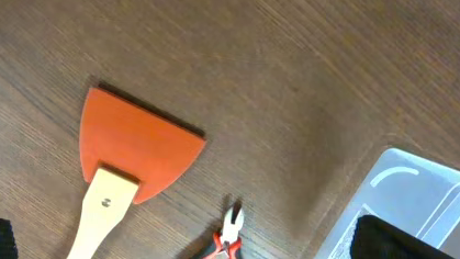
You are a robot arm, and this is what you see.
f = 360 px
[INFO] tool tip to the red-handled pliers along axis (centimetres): 14.7
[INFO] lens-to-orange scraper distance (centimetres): 27.7
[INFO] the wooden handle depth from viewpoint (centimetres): 27.5
